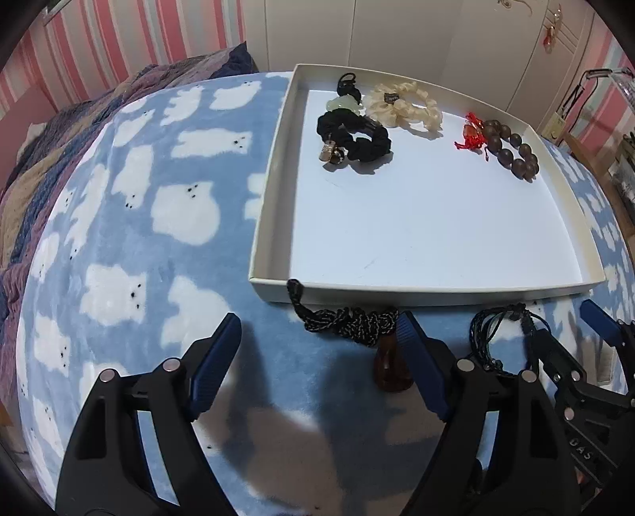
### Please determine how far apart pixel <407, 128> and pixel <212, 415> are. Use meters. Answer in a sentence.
distance from pixel <407, 128> to pixel <212, 415> is roughly 0.278 m

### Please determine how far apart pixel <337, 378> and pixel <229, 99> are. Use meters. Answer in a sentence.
distance from pixel <337, 378> to pixel <229, 99> is roughly 0.275 m

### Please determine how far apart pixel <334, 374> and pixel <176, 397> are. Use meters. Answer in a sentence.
distance from pixel <334, 374> to pixel <176, 397> is roughly 0.083 m

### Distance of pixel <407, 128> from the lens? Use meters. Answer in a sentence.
Seen from the camera, pixel <407, 128> lies at a depth of 0.210 m.

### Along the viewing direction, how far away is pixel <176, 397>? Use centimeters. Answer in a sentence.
The camera is separated from pixel <176, 397> by 5.4 cm.

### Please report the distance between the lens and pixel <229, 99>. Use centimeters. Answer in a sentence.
Pixel <229, 99> is at a depth of 21.7 cm.

